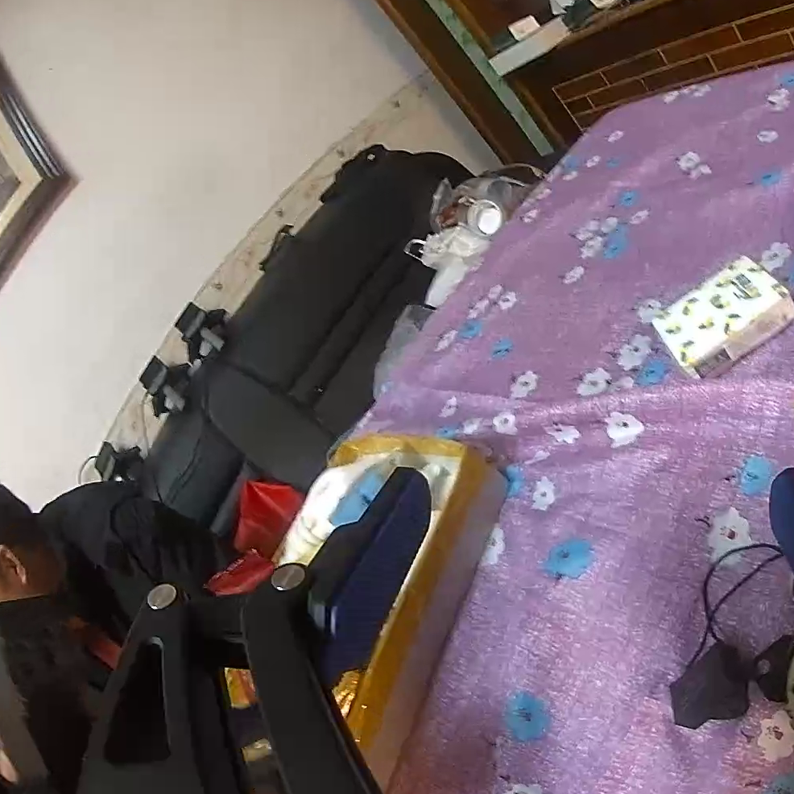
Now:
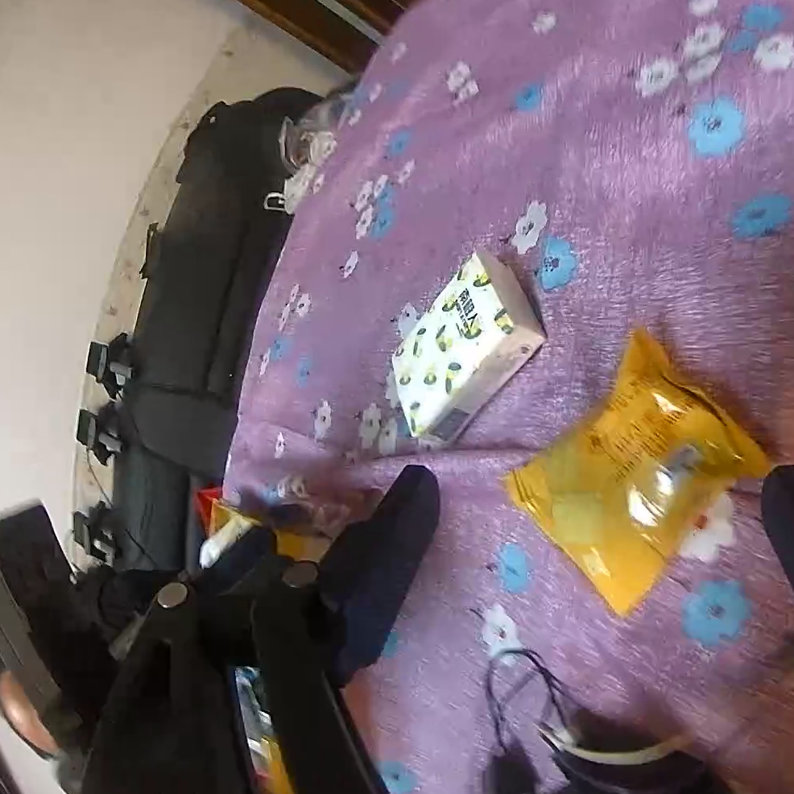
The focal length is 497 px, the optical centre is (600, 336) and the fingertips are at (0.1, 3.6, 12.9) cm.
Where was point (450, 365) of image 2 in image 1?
[729, 315]
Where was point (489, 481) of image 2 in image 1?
[749, 401]
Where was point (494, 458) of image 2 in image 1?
[762, 381]
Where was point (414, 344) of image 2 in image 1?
[683, 308]
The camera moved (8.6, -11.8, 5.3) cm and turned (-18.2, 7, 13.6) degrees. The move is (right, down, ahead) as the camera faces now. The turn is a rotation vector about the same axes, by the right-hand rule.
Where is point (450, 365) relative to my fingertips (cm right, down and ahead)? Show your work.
In image 1: (729, 315)
Lens distortion: small
Without the rotation = (729, 315) rotated by (18.2, -7, -13.6) degrees = (645, 128)
Disparity in y = 128 − 365 = -237 px
Pixels from centre = 128 − 336 = -208 px
Depth = (focal length × move down − pixels from centre × move ahead) ÷ disparity = (497 × (-11.8) − (-208) × 5.3) ÷ (-237) = (-5864.6 − (-1102.4)) ÷ (-237) = -4762.2 ÷ (-237) = 20.1 cm
Right of the camera ≈ -6.3 cm
Down from the camera ≈ 1.2 cm
Offset = (right, down, depth) − fingertips = (-6.3, 1.2, 20.1) − (0.1, 3.6, 12.9) = (-6.4, -2.4, 7.2) cm
Between the fingers? no
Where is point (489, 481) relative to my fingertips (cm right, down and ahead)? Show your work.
In image 1: (749, 401)
Lens distortion: small
Without the rotation = (749, 401) rotated by (18.2, -7, -13.6) degrees = (679, 214)
Disparity in y = 214 − 481 = -267 px
Pixels from centre = 214 − 336 = -122 px
Depth = (focal length × move down − pixels from centre × move ahead) ÷ disparity = (497 × (-11.8) − (-122) × 5.3) ÷ (-267) = (-5864.6 − (-646.6)) ÷ (-267) = -5218 ÷ (-267) = 19.5 cm
Right of the camera ≈ -4.6 cm
Down from the camera ≈ 6.0 cm
Offset = (right, down, depth) − fingertips = (-4.6, 6.0, 19.5) − (0.1, 3.6, 12.9) = (-4.7, 2.4, 6.6) cm
Between the fingers? no
